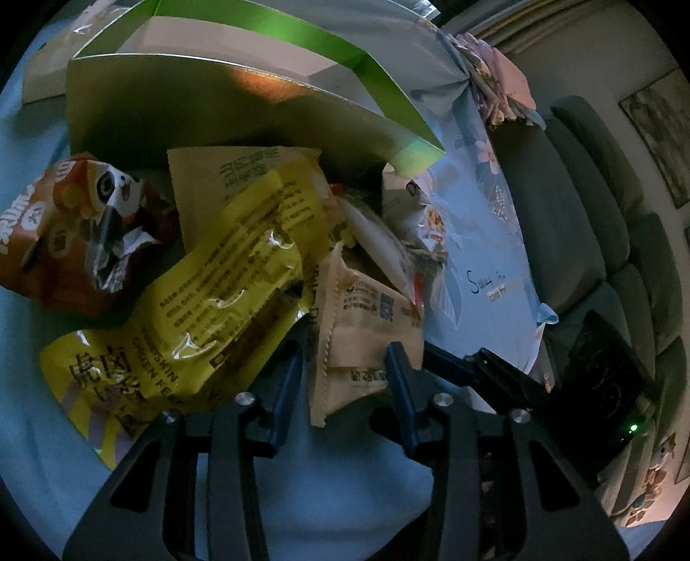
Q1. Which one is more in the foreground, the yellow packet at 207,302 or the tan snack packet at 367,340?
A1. yellow packet

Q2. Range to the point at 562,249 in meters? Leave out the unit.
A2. 0.624

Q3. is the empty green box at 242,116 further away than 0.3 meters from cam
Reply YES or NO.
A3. NO

